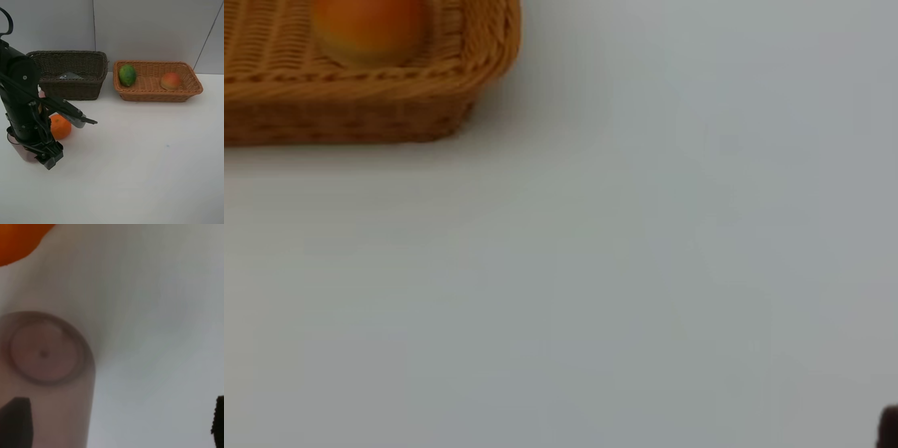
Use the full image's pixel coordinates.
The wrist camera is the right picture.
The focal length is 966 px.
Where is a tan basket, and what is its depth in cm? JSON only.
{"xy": [239, 108], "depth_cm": 50.4}
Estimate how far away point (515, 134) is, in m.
0.55
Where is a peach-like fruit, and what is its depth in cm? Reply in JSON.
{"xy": [370, 7], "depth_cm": 54.1}
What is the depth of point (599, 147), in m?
0.54
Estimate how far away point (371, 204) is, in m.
0.51
